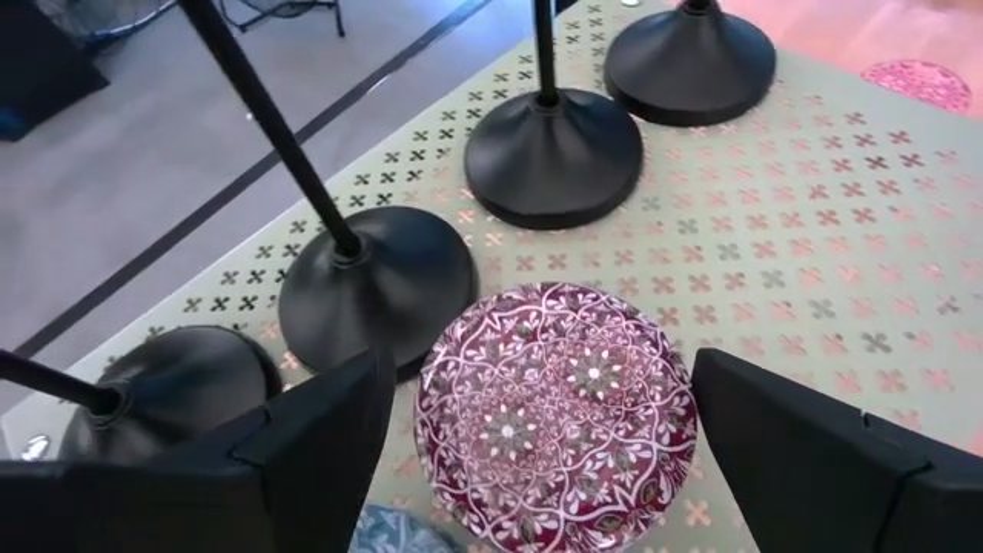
What is the distance between the camera and the round red patterned dish at pixel (558, 407) in cm? Roughly is fine.
10 cm
